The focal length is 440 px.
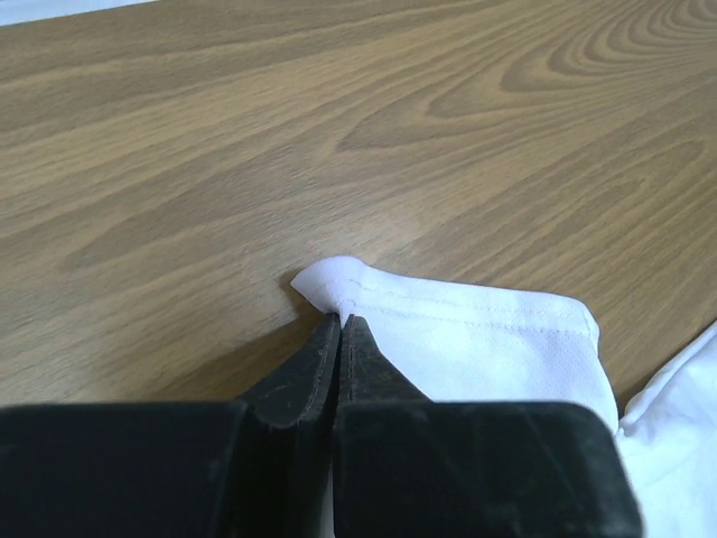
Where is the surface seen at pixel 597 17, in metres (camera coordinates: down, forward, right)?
(-0.140, 0.235, 0.128)

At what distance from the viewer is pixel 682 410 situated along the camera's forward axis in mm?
218

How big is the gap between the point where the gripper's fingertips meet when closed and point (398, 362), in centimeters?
2.8

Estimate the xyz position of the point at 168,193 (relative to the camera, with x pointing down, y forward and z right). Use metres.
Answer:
(-0.026, 0.139, -0.062)

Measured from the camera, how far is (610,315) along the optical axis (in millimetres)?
215

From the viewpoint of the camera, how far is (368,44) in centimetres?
17.4

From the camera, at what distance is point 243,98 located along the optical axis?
0.152m

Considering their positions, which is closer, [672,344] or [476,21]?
[476,21]

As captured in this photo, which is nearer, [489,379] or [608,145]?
[489,379]

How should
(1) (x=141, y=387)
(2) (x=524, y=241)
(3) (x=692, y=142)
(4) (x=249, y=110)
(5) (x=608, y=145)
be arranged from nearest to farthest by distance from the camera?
(1) (x=141, y=387), (4) (x=249, y=110), (2) (x=524, y=241), (5) (x=608, y=145), (3) (x=692, y=142)

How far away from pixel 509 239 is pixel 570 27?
0.409ft

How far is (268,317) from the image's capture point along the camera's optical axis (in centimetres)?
14.8

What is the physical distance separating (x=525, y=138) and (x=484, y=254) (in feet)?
0.206

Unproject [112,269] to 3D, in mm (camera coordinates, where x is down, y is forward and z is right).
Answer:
(-2, 130, -75)

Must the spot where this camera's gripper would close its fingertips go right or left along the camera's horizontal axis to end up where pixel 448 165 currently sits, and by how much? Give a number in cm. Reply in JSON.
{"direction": "right", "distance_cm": 4.2}

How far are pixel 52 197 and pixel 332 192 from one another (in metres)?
0.087

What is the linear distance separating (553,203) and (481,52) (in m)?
0.077

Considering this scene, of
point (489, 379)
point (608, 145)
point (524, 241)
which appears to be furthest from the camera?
point (608, 145)

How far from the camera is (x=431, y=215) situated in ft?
0.585

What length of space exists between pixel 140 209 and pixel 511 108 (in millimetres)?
164

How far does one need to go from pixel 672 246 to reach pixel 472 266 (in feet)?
0.459

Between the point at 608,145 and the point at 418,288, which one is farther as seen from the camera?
the point at 608,145

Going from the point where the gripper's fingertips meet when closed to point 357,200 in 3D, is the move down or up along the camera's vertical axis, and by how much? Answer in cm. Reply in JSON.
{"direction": "up", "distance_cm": 4.5}

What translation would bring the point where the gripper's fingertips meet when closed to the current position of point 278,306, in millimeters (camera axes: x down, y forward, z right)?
(-6, 0, -23)

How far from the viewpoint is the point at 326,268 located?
0.494 feet

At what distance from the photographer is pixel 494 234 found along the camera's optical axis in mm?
191

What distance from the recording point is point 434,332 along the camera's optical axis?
170mm
